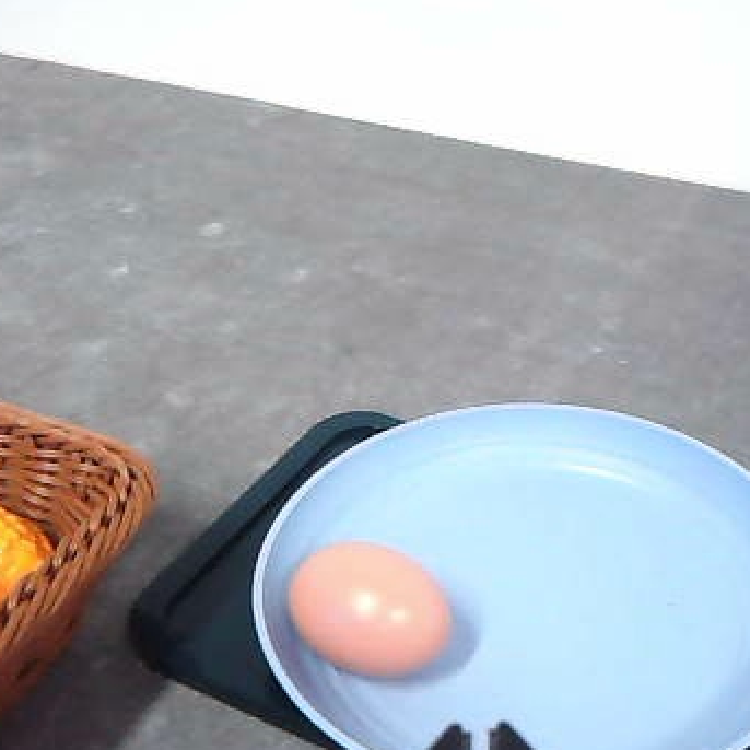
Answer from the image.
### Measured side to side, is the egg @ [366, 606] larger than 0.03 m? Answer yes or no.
yes

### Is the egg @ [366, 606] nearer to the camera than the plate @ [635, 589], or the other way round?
the egg

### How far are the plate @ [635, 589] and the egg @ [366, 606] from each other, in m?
0.110 m

